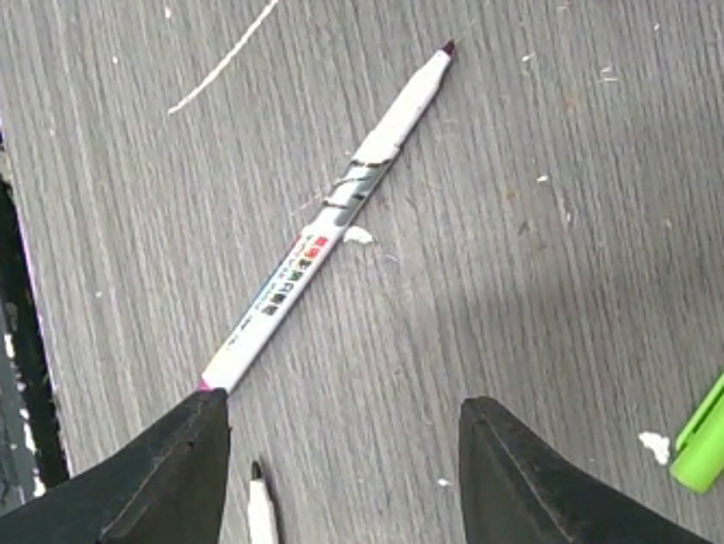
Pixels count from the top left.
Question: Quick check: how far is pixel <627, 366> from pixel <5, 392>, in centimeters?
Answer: The distance separating pixel <627, 366> and pixel <5, 392> is roughly 20.6 cm.

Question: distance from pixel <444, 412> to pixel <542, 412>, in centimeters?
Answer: The actual distance between pixel <444, 412> and pixel <542, 412> is close to 2.9 cm.

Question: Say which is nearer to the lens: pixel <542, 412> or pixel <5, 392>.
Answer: Of the two, pixel <542, 412> and pixel <5, 392>, the one nearest the camera is pixel <542, 412>.

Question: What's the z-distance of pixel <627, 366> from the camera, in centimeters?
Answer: The camera is separated from pixel <627, 366> by 24.4 cm.

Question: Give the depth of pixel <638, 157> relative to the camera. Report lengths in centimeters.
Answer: From the look of it, pixel <638, 157> is 24.1 cm from the camera.

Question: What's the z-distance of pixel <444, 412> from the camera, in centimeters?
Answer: Pixel <444, 412> appears at a camera distance of 25.7 cm.

